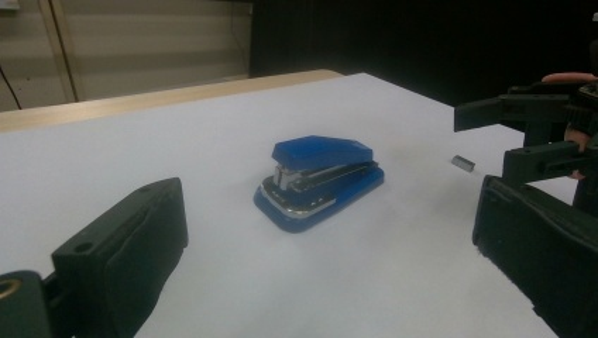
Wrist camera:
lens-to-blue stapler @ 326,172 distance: 10 inches
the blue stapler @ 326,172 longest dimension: 4 inches
